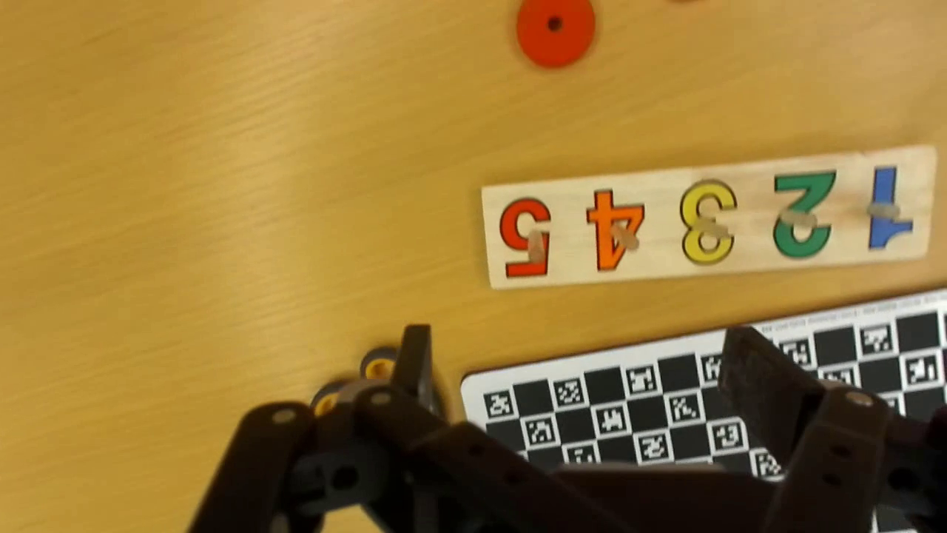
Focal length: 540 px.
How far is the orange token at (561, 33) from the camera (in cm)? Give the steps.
Real size ≈ 3.6 cm
Endpoints: (517, 33), (593, 33)
Size in the image = 593 - 517 = 76 px
Distance = focal length × real size / size in the image = 540 × 3.6 / 76 = 25.6 cm
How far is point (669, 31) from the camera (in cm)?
26.2
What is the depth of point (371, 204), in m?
0.295
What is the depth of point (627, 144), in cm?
27.6
